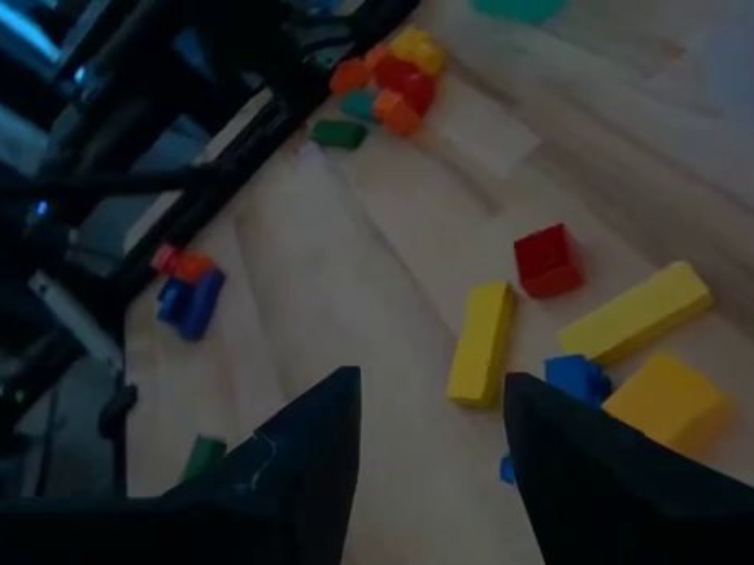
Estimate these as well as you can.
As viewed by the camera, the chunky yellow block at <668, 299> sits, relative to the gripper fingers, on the right.
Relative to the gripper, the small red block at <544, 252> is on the right.
